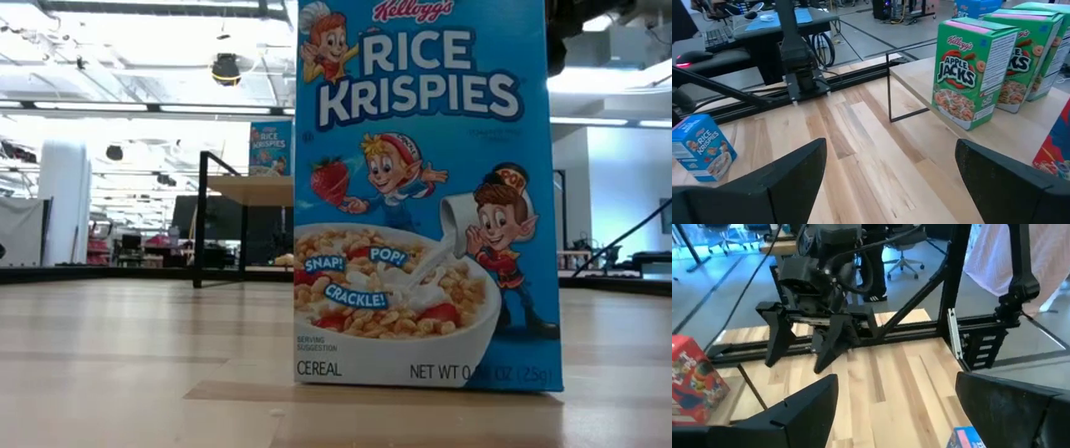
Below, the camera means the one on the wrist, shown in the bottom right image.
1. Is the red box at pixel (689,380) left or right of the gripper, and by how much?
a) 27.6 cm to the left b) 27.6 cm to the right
a
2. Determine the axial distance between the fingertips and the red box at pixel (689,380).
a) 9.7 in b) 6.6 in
b
